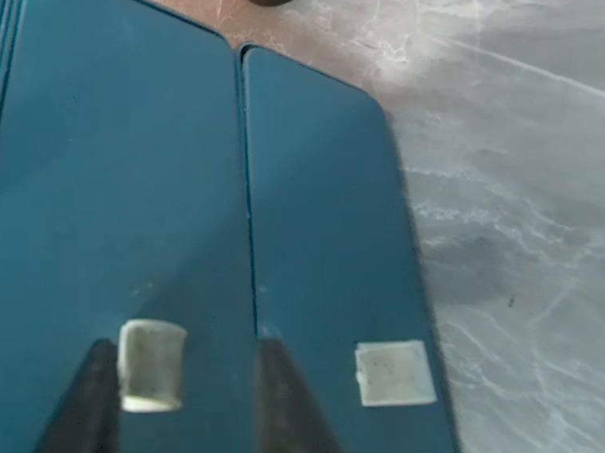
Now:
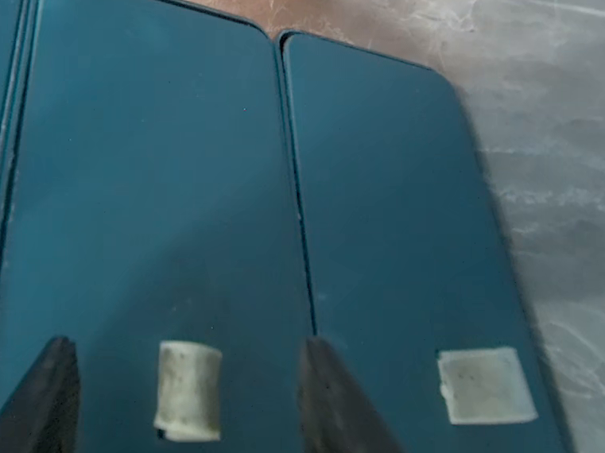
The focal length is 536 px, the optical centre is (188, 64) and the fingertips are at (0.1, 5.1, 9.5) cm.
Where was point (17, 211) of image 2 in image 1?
out of view
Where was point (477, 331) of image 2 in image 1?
[390, 327]
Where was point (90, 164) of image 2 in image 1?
[70, 152]
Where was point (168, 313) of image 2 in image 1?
[130, 295]
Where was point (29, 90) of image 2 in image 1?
[12, 74]
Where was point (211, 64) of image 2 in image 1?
[180, 69]
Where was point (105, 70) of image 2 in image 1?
[88, 63]
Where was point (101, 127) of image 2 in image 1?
[81, 117]
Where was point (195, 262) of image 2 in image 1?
[159, 250]
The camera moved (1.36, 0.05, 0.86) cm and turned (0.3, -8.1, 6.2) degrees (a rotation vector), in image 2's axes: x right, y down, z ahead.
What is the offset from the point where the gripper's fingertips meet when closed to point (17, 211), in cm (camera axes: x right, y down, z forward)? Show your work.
In image 1: out of view, so can't triangulate
Depth ≈ 10.9 cm
Right of the camera ≈ -3.5 cm
Down from the camera ≈ 2.8 cm
From the fingertips = (right, down, depth) − fingertips = (-3.5, 2.8, 10.9) − (0.1, 5.1, 9.5) = (-3.6, -2.3, 1.4) cm
Between the fingers? no
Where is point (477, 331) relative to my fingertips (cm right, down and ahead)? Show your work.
In image 1: (390, 327)
Lens distortion: small, but non-square pixels can throw off triangulation
Depth ≈ 14.2 cm
Right of the camera ≈ 7.7 cm
Down from the camera ≈ 6.6 cm
From the fingertips = (right, down, depth) − fingertips = (7.7, 6.6, 14.2) − (0.1, 5.1, 9.5) = (7.6, 1.5, 4.7) cm
Between the fingers? no
